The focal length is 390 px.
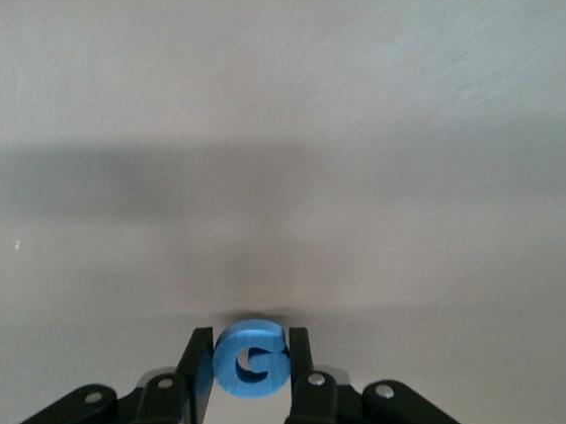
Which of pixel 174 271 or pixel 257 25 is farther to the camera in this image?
pixel 174 271

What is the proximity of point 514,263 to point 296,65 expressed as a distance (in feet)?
0.411

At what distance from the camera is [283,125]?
155 millimetres

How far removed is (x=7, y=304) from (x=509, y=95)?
231mm

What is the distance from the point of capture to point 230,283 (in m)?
0.171

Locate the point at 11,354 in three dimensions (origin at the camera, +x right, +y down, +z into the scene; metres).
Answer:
(-0.126, 0.066, 0.179)

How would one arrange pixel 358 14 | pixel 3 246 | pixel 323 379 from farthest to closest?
pixel 3 246, pixel 358 14, pixel 323 379

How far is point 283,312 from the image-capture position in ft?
0.574

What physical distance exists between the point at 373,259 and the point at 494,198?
5.6cm

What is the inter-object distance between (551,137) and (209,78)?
138 mm

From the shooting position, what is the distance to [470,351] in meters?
0.180

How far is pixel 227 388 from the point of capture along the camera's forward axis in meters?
0.147

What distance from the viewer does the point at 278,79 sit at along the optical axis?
15.1 cm

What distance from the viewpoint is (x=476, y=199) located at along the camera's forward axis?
0.163 m

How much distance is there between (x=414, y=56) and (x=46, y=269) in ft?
0.582

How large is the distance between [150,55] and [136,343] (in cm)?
12.5

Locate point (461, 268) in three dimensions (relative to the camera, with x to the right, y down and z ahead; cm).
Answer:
(7.7, 2.4, 17.1)

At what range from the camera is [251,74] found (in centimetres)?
15.1

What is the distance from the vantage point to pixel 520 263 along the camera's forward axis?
0.170 meters

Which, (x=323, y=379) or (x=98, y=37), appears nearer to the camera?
(x=323, y=379)

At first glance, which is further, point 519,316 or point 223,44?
point 519,316

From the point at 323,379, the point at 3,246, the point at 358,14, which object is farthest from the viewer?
the point at 3,246

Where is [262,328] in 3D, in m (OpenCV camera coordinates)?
(-0.008, 0.044, 0.147)
